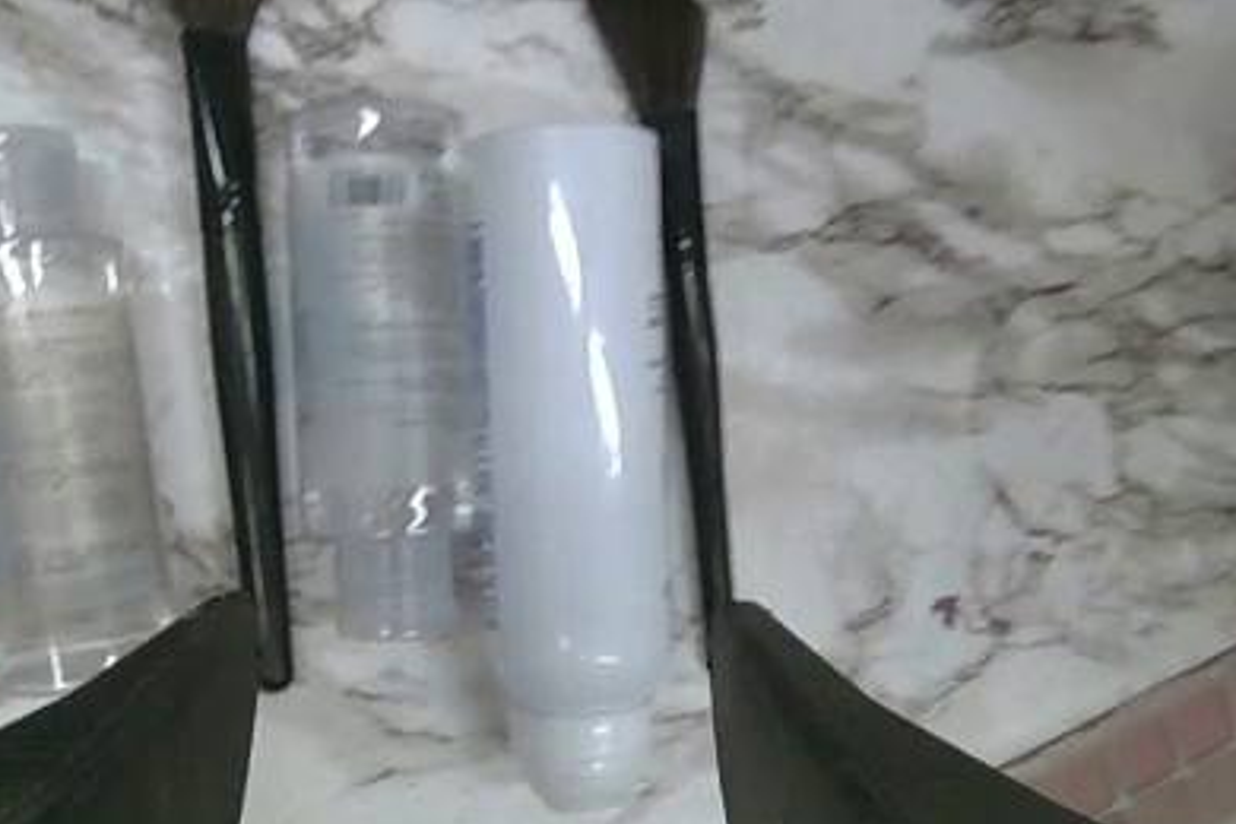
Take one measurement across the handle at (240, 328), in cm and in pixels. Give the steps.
Physical span ≈ 15.1 cm
Endpoints: (214, 34), (273, 690)
Span in pixels = sqrt((273 - 214)^2 + (690 - 34)^2) = 659 px
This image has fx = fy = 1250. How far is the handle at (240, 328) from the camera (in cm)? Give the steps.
Depth = focal length * physical span / span in pixels = 1250 * 15.1 / 659 = 28.6 cm
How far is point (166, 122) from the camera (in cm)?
29.0
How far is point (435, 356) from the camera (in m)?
0.269
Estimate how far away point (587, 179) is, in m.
0.270
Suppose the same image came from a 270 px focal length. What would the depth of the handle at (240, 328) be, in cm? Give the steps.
Depth = focal length * physical span / span in pixels = 270 * 15.1 / 659 = 6.2 cm
